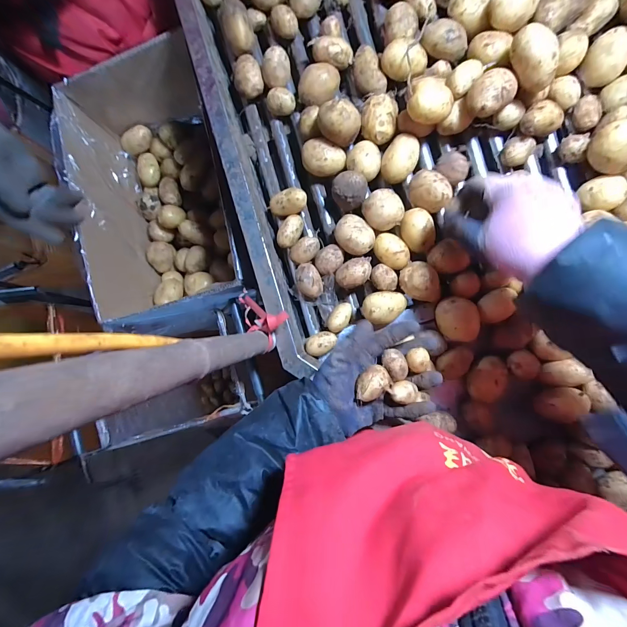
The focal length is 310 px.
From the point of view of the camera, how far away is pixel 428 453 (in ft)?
0.861

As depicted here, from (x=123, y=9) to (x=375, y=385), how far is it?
27.09 inches

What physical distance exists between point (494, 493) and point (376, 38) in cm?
56.0

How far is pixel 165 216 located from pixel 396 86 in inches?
17.81

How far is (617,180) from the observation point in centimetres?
37.0

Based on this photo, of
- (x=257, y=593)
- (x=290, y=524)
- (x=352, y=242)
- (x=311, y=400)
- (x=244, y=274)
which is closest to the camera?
(x=257, y=593)

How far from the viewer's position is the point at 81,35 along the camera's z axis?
0.491m

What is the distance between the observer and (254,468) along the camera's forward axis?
0.969 ft

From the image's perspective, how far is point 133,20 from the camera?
0.515m

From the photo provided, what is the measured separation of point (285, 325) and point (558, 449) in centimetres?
38.1

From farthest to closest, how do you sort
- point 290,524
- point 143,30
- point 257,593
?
point 143,30 > point 290,524 > point 257,593

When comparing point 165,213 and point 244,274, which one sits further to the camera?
point 165,213

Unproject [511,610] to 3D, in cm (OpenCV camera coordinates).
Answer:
(7.5, 11.3, 11.9)

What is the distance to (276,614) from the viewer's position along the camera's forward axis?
13.5 cm

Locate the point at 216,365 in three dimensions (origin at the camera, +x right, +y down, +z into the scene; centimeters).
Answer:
(-7.7, 4.2, 25.1)

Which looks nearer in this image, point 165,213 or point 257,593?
point 257,593

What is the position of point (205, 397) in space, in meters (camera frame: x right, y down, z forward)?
(-0.309, 0.241, 0.899)

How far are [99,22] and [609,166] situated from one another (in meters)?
0.747

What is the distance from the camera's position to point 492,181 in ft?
0.969

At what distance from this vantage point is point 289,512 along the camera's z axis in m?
0.186

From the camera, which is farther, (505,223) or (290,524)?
(505,223)

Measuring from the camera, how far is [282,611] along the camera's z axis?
136mm

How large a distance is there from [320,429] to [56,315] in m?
0.622
